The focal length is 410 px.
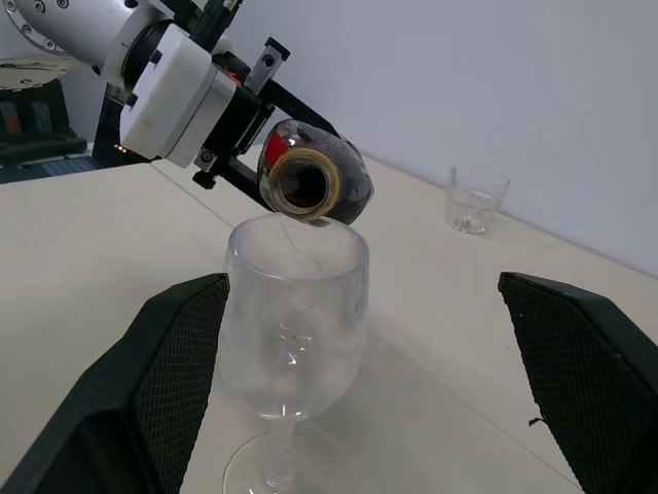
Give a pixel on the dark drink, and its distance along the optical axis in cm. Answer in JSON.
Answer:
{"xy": [352, 198], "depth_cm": 17.7}

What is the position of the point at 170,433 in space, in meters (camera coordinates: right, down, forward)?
(-0.026, 0.031, 0.067)

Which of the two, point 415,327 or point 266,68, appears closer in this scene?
point 266,68

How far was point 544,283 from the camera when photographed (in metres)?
0.087

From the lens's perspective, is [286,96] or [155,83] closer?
[155,83]

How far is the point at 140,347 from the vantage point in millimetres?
65

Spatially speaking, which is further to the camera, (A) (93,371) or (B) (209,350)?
(B) (209,350)

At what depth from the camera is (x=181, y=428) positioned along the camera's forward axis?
71mm

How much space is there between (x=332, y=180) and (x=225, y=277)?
3.05 inches

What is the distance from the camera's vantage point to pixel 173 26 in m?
0.155

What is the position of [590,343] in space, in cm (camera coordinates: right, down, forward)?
(4.6, 1.6, 6.9)

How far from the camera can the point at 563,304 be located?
0.251 feet

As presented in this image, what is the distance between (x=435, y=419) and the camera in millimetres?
310

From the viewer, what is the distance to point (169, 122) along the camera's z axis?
0.515 feet

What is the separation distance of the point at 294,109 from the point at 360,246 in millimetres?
80

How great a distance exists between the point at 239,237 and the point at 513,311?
0.357 ft

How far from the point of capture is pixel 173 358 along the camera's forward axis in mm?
69

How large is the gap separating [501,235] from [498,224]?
2.6 centimetres
